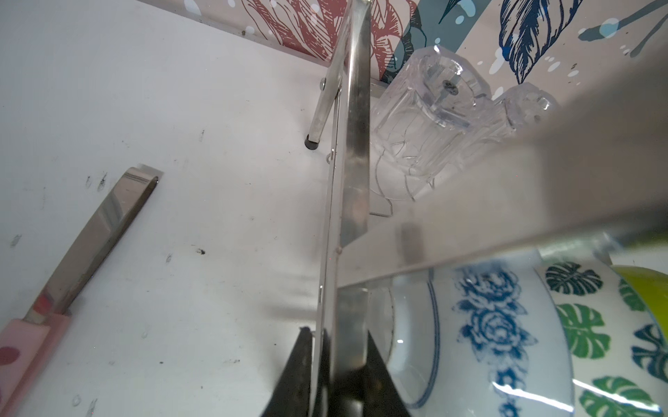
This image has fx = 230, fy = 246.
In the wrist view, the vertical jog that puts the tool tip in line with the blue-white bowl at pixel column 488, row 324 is 0.3 centimetres up.
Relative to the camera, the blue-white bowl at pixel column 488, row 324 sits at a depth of 9.6 centimetres.
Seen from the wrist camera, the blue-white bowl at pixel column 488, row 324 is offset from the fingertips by 6.4 centimetres right.
